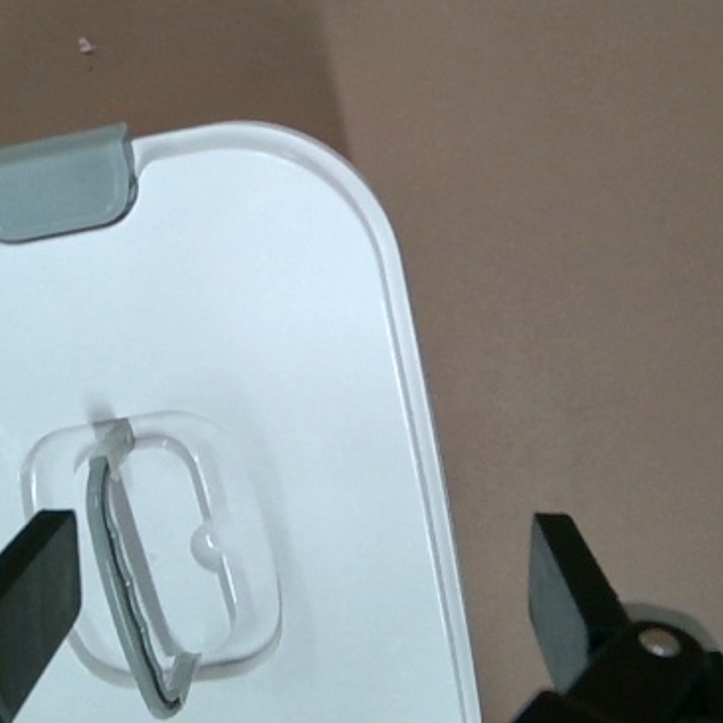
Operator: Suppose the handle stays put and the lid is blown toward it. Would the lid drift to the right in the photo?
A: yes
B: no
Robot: B
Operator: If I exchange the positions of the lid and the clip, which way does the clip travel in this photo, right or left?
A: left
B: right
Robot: B
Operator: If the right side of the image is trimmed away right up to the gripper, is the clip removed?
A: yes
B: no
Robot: B
